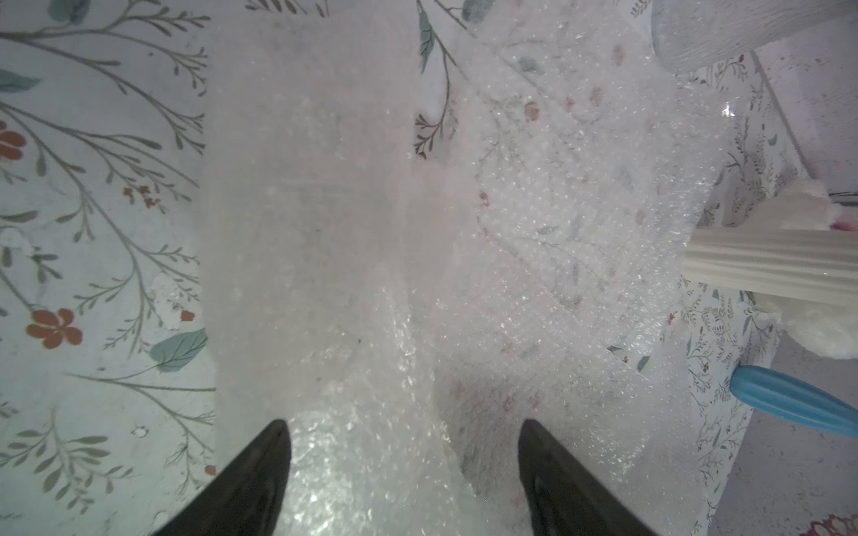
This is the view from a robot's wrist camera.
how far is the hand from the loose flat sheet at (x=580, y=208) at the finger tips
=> 23 cm away.
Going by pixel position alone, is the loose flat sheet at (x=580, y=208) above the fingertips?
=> Yes.
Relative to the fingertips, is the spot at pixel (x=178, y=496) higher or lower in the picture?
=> The spot at pixel (x=178, y=496) is lower in the picture.
